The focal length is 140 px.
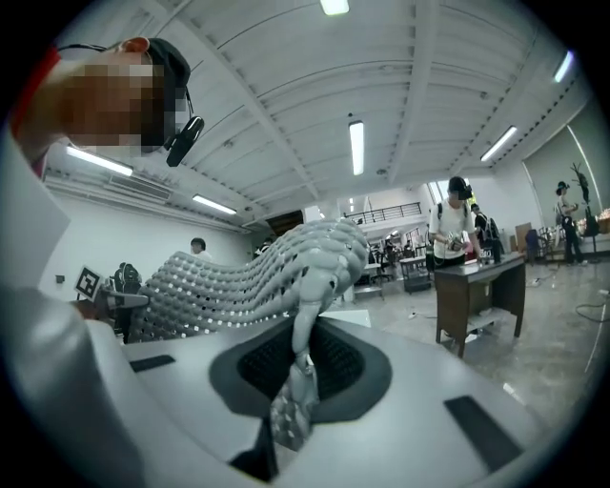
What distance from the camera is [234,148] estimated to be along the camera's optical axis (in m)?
2.625

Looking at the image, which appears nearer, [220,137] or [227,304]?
[227,304]

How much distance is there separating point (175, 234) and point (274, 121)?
376.6 cm

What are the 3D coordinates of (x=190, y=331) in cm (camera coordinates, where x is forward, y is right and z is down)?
(25.6, -27.8, 20.5)

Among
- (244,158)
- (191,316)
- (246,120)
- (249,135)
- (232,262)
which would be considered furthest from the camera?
(232,262)

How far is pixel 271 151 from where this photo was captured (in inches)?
120.46

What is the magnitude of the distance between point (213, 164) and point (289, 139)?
1909 mm

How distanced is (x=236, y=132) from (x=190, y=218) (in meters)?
2.917

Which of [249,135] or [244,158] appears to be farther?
[244,158]

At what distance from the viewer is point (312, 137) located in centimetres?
289.0

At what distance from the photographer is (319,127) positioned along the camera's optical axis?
2.594 metres

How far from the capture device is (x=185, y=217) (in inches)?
136.04

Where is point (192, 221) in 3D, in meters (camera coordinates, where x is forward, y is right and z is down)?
(3.704, -3.531, -0.728)

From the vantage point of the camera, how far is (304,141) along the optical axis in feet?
9.791

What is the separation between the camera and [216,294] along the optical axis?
0.328 m

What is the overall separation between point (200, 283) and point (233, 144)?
3386mm

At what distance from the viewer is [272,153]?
124.33 inches

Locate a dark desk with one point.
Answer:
[476, 282]
